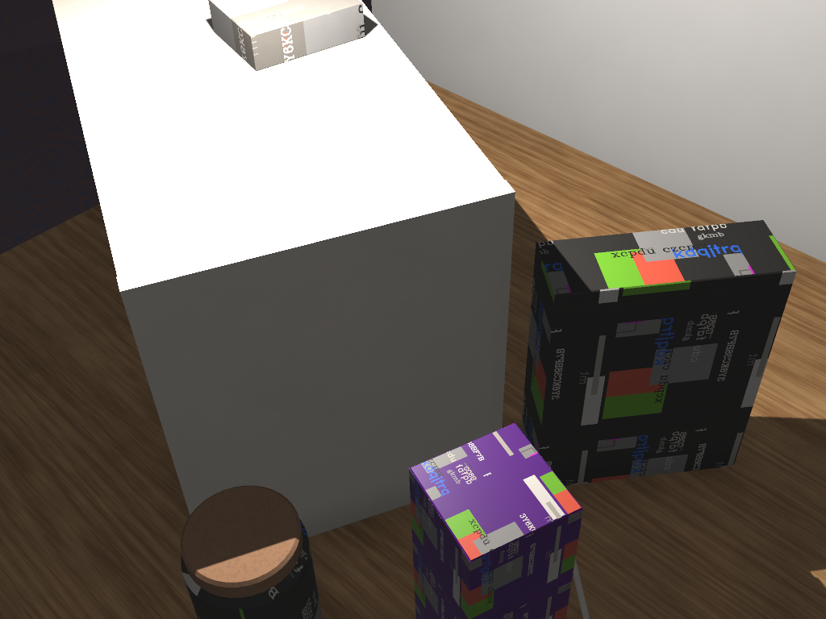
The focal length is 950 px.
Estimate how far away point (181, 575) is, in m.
0.707
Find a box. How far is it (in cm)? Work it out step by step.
Pixel: (285, 27)
Endpoints: (218, 35), (364, 35)
Apparent size = 364 - 218 = 146 px
Physical size: about 11.2 cm
Depth = focal length * physical size / apparent size = 950 * 11.2 / 146 = 72.9 cm
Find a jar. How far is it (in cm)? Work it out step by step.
Pixel: (248, 558)
Endpoints: (181, 552), (310, 552)
Apparent size = 310 - 181 = 129 px
Physical size: about 7.5 cm
Depth = focal length * physical size / apparent size = 950 * 7.5 / 129 = 55.2 cm
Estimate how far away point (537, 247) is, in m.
0.653
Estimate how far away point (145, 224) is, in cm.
56.6
